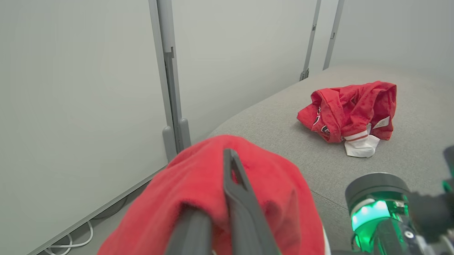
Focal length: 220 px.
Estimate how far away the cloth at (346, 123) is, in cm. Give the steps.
Physical span ≈ 14.2 cm
Edge pixels: (346, 86), (346, 152)
Apparent span = 152 - 86 = 66 px
Depth = focal length · physical span / apparent span = 220 · 14.2 / 66 = 47.3 cm
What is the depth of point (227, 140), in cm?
11.2
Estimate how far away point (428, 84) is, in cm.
83.9
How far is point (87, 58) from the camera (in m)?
0.530
